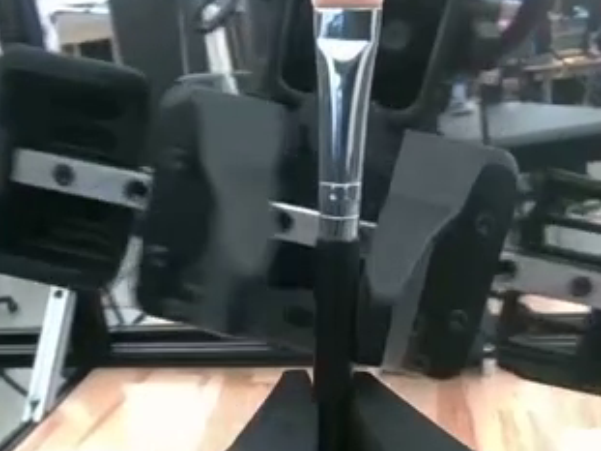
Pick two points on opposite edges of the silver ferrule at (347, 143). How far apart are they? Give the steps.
Real size: about 3.1 cm
Edges: (347, 10), (347, 239)
Size in the image = 239 - 10 = 229 px
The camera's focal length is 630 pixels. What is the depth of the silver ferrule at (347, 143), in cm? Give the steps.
Depth = focal length * real size / size in the image = 630 * 3.1 / 229 = 8.5 cm
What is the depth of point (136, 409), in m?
0.590
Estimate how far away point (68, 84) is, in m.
0.169
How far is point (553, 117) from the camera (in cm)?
106.3
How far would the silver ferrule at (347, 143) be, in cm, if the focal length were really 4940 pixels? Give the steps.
Depth = focal length * real size / size in the image = 4940 * 3.1 / 229 = 66.9 cm
